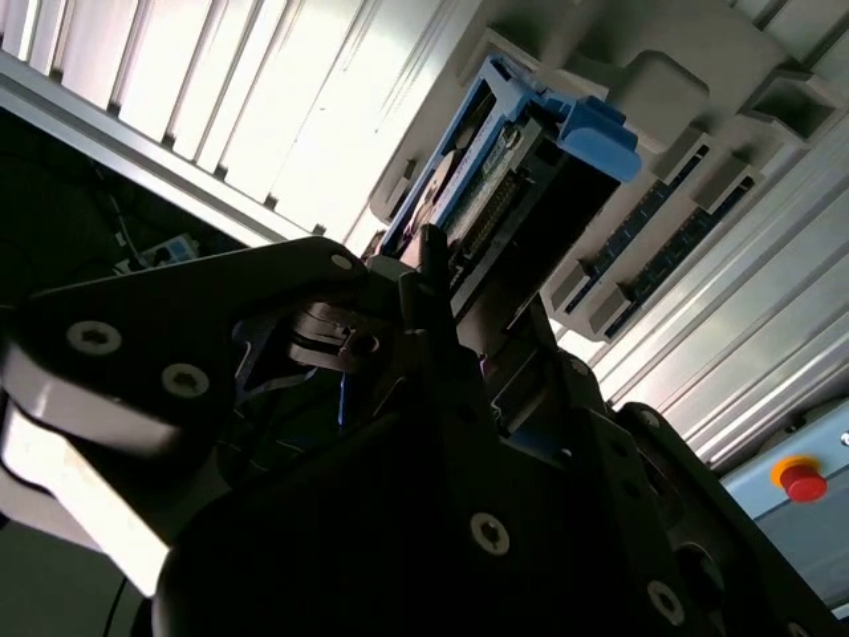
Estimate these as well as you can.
Give your best guess for how wide the red button is. A rough figure will do.
Answer:
around 1 inch
